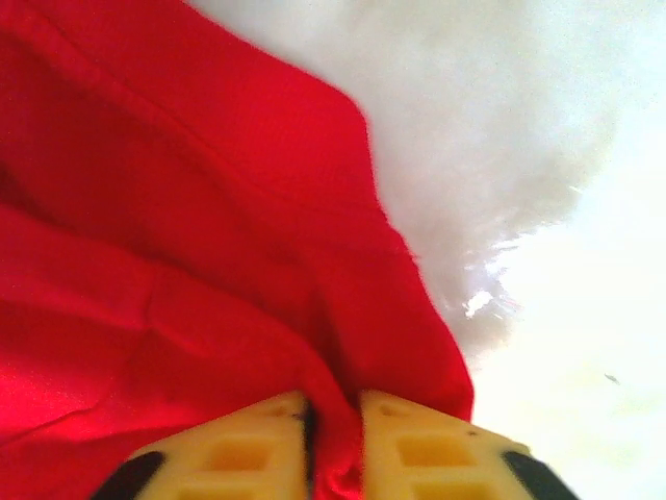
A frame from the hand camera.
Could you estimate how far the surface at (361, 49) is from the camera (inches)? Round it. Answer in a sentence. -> The z-distance from the camera to the surface at (361, 49) is 3 inches.
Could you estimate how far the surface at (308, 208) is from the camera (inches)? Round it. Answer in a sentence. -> The z-distance from the camera to the surface at (308, 208) is 3 inches.
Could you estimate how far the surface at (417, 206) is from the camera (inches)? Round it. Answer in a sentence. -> The z-distance from the camera to the surface at (417, 206) is 3 inches.
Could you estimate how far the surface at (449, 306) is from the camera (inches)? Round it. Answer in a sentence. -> The z-distance from the camera to the surface at (449, 306) is 4 inches.
